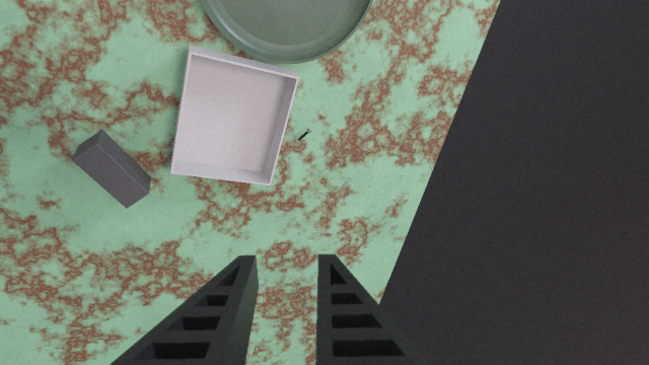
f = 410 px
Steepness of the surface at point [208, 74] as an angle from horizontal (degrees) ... 0
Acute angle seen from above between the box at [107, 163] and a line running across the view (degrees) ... 61
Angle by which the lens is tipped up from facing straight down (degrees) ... 34
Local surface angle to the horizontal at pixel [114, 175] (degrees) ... 0
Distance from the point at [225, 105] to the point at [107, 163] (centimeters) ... 13.7
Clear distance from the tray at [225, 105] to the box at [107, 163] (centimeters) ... 3.1
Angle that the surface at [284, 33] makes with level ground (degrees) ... 0
